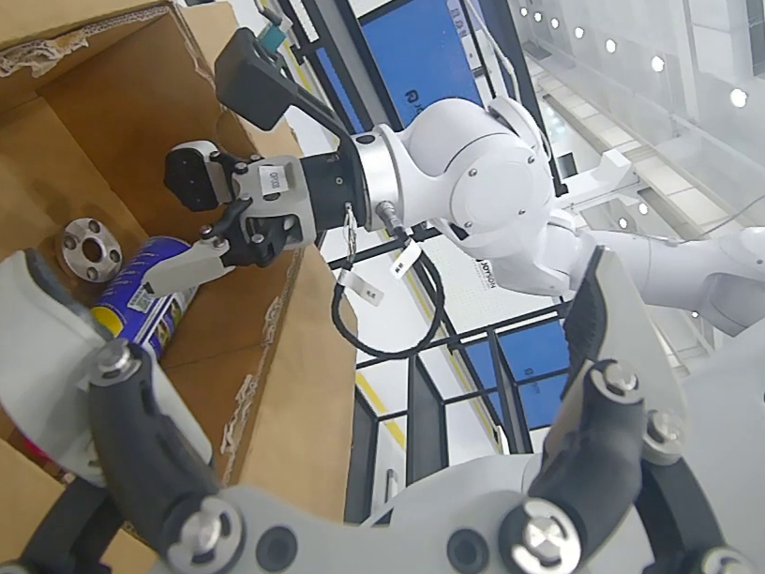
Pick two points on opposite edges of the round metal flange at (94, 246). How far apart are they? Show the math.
Real size ≈ 4.5 cm
Opposite edges: (70, 271), (110, 231)
Apparent size = √((110 − 70)² + (271 − 231)²) = 57 px
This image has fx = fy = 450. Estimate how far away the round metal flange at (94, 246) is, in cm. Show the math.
Depth = focal length × real size / apparent size = 450 × 4.5 / 57 = 35.5 cm
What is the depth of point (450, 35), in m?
2.855
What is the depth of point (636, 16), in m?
5.238
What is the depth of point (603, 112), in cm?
595.1
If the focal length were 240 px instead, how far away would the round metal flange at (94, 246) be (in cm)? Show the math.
Depth = focal length × real size / apparent size = 240 × 4.5 / 57 = 18.9 cm
